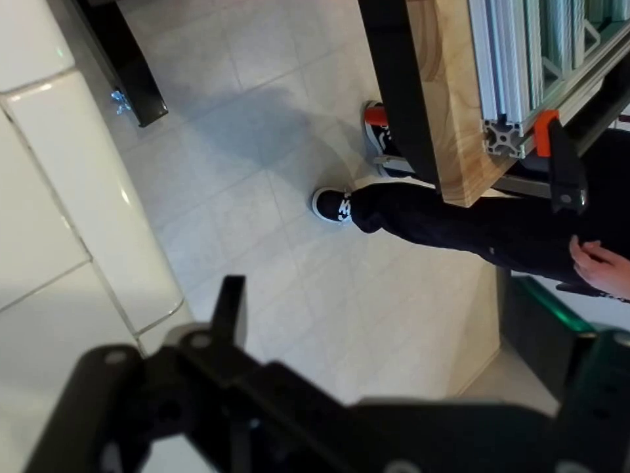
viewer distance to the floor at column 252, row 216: 153 centimetres
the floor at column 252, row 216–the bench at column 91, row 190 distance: 127 centimetres
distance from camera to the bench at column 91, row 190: 26 centimetres
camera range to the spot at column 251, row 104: 142 centimetres
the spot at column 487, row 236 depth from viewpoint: 134 centimetres
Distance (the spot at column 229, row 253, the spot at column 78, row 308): 123 centimetres
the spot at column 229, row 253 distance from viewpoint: 149 centimetres
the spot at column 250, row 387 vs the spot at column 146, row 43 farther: the spot at column 146, row 43
